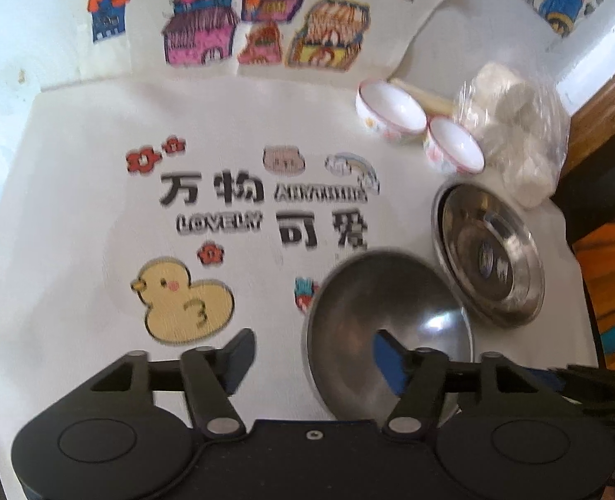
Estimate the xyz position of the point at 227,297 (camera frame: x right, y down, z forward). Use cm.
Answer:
(-5.5, 3.3, 20.7)

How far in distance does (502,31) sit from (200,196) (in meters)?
0.44

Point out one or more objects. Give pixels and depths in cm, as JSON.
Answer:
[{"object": "steel bowl", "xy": [373, 295], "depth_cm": 18.2}]

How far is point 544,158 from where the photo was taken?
31.7 cm

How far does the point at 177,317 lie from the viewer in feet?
0.62

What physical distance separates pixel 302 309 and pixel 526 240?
28.2 cm

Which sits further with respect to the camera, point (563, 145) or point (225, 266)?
point (563, 145)

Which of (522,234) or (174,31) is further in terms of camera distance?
(522,234)

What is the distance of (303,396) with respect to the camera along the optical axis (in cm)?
19.4

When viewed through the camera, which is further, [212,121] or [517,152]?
[517,152]

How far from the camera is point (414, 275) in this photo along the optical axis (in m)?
0.19

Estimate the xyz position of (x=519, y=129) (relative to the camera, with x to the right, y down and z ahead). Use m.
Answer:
(0.286, -0.167, 0.325)

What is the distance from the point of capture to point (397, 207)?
0.965ft

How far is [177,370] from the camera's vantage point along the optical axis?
0.09 m

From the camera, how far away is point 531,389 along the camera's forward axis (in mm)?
61

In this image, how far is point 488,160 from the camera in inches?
14.83

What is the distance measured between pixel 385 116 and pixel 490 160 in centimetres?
17.5

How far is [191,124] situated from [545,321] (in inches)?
18.25
